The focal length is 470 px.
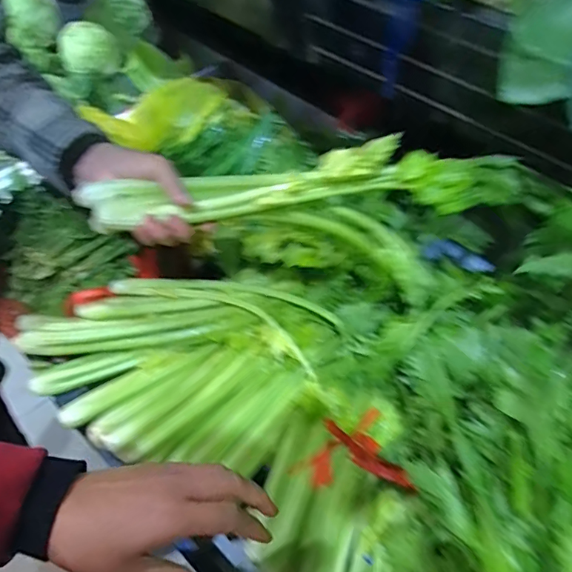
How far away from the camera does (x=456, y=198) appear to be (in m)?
0.469

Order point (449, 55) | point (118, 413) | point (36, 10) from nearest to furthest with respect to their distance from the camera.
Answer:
point (449, 55)
point (118, 413)
point (36, 10)

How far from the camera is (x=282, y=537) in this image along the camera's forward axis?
0.516m

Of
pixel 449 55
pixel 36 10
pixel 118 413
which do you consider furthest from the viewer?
pixel 36 10

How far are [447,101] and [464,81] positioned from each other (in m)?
0.027

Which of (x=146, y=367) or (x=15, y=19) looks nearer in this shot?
(x=146, y=367)

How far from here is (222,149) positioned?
2.817 ft

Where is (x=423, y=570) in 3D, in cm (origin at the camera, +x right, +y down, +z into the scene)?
(12.8, 26.4, 43.8)

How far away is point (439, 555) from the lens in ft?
1.465

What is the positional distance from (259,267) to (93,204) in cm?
28.6

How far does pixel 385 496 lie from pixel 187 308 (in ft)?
1.162

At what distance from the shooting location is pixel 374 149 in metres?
0.457

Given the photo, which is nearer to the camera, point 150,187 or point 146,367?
point 150,187

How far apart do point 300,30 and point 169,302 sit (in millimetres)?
384

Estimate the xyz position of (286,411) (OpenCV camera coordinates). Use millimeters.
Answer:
(0, 162, 608)

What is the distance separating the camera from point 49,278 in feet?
2.226

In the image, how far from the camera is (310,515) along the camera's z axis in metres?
0.540

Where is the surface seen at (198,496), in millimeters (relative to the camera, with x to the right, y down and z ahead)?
(-58, 139, 313)

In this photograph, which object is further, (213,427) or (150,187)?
(213,427)

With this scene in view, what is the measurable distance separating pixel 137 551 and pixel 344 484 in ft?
1.053

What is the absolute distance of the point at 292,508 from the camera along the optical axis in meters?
0.541

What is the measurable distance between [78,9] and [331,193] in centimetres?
144.1

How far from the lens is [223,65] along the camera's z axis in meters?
1.194
